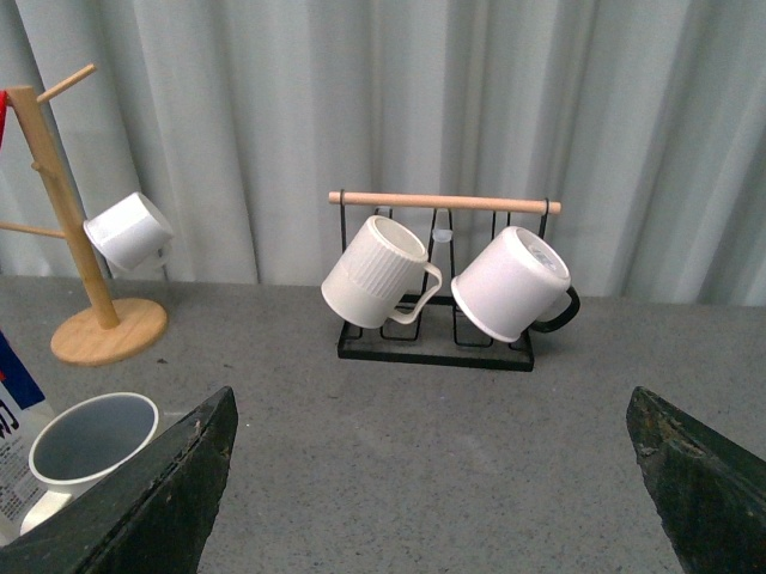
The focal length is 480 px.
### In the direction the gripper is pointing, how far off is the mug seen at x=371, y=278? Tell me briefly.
I'd say 13.7 inches.

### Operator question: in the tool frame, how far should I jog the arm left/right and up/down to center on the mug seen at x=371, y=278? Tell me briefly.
Go 0.9 inches left and 6.2 inches down.

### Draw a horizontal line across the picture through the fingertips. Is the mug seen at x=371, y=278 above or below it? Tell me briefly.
The mug seen at x=371, y=278 appears above the fingertips in the picture.

